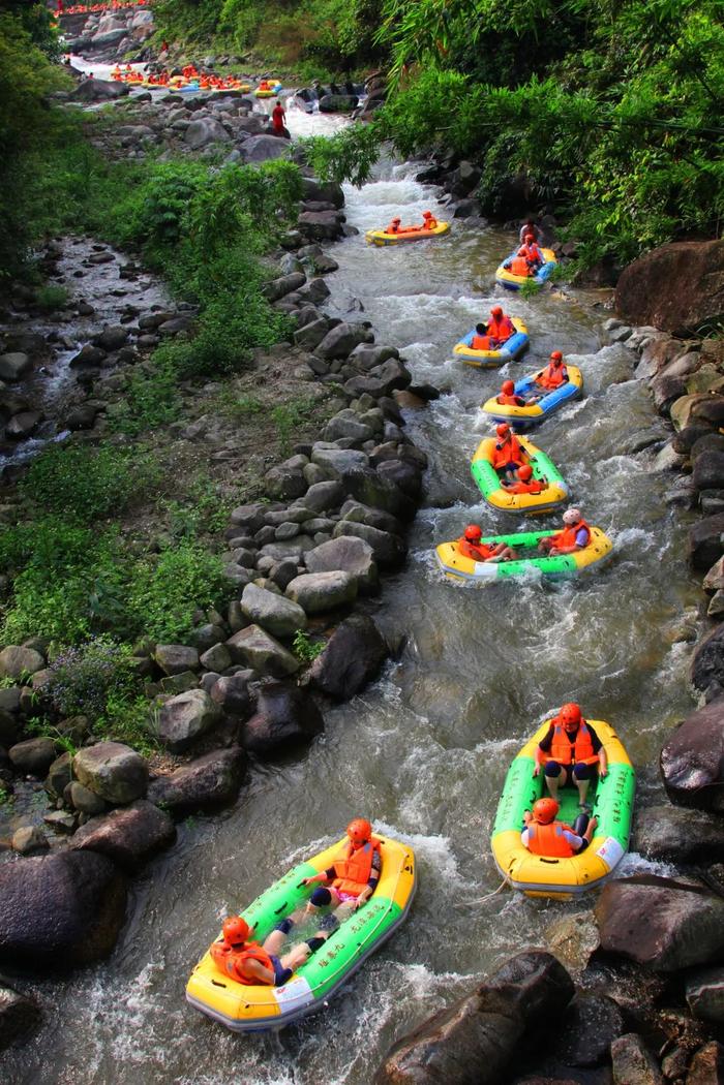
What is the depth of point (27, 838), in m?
7.520
